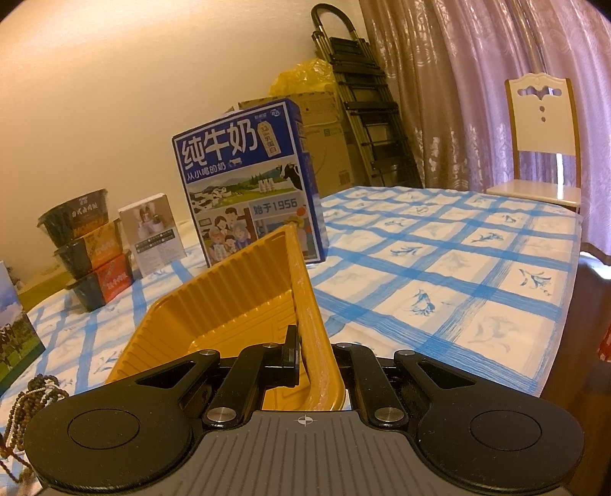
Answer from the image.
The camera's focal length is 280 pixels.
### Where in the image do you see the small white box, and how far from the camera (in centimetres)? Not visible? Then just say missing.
152,232, 63.0 cm

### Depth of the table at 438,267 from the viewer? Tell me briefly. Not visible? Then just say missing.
About 36.3 cm from the camera.

